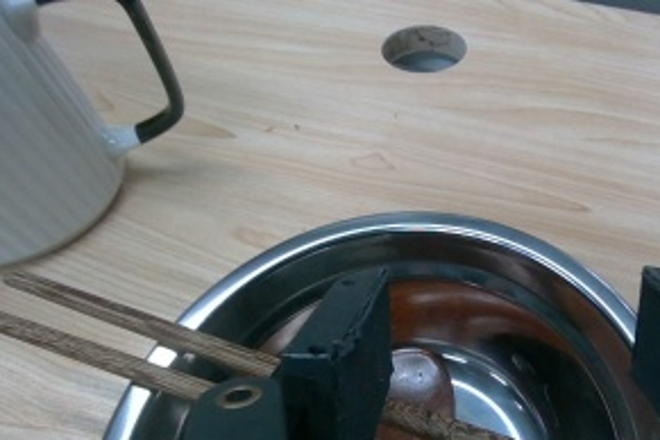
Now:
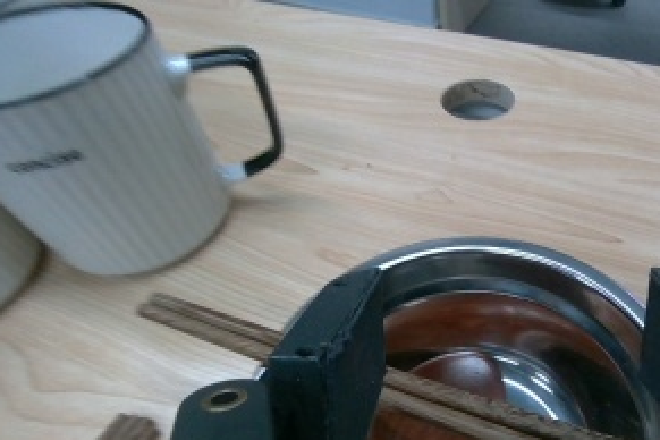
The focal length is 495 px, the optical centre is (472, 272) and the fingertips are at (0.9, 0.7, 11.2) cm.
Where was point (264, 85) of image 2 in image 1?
[145, 27]
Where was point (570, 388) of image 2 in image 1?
[528, 390]
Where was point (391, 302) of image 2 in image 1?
[316, 291]
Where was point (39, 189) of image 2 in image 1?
out of view
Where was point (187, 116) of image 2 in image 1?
[44, 65]
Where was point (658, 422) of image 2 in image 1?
[638, 430]
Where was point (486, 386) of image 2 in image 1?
[432, 395]
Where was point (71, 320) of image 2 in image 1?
out of view
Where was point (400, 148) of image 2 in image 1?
[333, 106]
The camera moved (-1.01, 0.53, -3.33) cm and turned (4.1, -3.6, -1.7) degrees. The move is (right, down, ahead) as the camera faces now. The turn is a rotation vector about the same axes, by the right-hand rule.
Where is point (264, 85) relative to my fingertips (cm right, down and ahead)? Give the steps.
In image 1: (145, 27)
Lens distortion: small
Without the rotation = (145, 27) rotated by (-4.1, 3.6, 1.7) degrees = (204, 69)
Shift in x = 204 - 264 = -60 px
Pixels from centre = 204 - 472 = -268 px
Depth = (focal length * move right - pixels from centre * move ahead) / shift = (495 * (-1.01) - (-268) * (-3.33)) / (-60) = (-499.95 - 892.44) / (-60) = -1392.39 / (-60) = 23.2 cm
Right of the camera = (x - centre x) * depth / focal length = (264 - 472) * 23.2 / 495 = -9.7 cm
Down from the camera = (y - centre y) * depth / focal length = (85 - 272) * 23.2 / 495 = -8.8 cm
Offset = (right, down, depth) - fingertips = (-9.7, -8.8, 23.2) - (0.9, 0.7, 11.2) = (-10.6, -9.5, 12.0) cm
Is that point where the fingertips would close? no
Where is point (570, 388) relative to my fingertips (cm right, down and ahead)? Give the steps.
In image 1: (528, 390)
Lens distortion: small
Without the rotation = (528, 390) rotated by (-4.1, 3.6, 1.7) degrees = (557, 432)
Shift in y = 432 - 388 = 44 px
Pixels from centre = 432 - 272 = 160 px
Depth = (focal length * move down - pixels from centre * move ahead) / shift = (495 * 0.53 - 160 * (-3.33)) / 44 = (262.35 - (-532.8)) / 44 = 795.15 / 44 = 18.1 cm
Right of the camera = (x - centre x) * depth / focal length = (570 - 472) * 18.1 / 495 = 3.6 cm
Down from the camera = (y - centre y) * depth / focal length = (388 - 272) * 18.1 / 495 = 4.2 cm
Offset = (right, down, depth) - fingertips = (3.6, 4.2, 18.1) - (0.9, 0.7, 11.2) = (2.7, 3.5, 6.9) cm
Is that point where the fingertips would close? no
